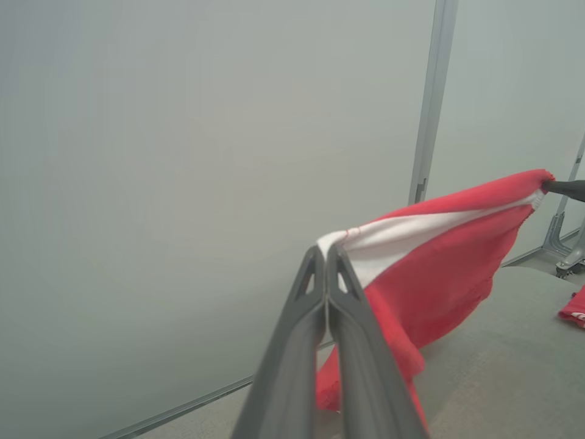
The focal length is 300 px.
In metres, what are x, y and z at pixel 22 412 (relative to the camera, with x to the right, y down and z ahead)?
(-0.397, 0.283, 0.468)

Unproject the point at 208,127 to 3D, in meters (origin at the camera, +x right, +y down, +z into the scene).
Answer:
(-0.117, -0.129, 0.436)

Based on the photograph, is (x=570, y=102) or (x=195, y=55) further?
(x=570, y=102)

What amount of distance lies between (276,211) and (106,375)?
0.377 meters

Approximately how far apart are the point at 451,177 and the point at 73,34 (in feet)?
2.610

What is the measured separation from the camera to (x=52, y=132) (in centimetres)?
35.3

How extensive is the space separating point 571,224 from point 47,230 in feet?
5.424

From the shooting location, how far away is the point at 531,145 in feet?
2.860

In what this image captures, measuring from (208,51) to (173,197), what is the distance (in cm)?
20.3

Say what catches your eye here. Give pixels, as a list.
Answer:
- garment (441, 262)

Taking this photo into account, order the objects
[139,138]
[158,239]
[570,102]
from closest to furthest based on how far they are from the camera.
[139,138] < [158,239] < [570,102]

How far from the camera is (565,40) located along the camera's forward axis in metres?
0.753

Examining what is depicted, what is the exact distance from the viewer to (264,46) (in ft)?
1.409

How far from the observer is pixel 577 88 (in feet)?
2.855

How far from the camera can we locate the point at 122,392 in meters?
0.540

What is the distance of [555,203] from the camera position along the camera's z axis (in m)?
1.104

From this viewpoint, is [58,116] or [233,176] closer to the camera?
[58,116]

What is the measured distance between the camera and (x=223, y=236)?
20.38 inches
